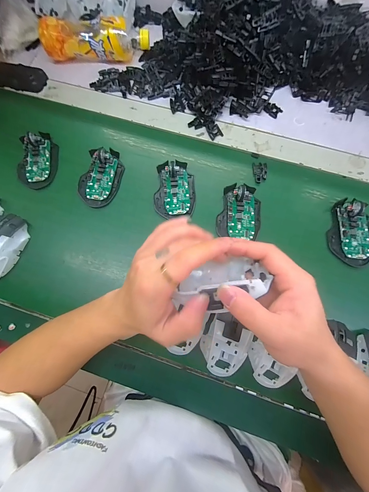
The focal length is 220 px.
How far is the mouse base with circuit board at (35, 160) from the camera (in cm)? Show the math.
Endpoints: (38, 131), (38, 189)
True size ≈ 11.2 cm
Size in pixels = 189 − 131 = 58 px
Distance = focal length × true size / size in pixels = 220 × 11.2 / 58 = 42.5 cm
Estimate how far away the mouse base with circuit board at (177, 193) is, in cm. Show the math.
Endpoints: (173, 160), (173, 217)
True size ≈ 10.5 cm
Size in pixels = 217 − 160 = 57 px
Distance = focal length × true size / size in pixels = 220 × 10.5 / 57 = 40.5 cm
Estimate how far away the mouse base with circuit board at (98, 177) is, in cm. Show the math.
Endpoints: (111, 148), (91, 207)
True size ≈ 11.6 cm
Size in pixels = √((111 − 91)² + (207 − 148)²) = 62 px
Distance = focal length × true size / size in pixels = 220 × 11.6 / 62 = 41.2 cm
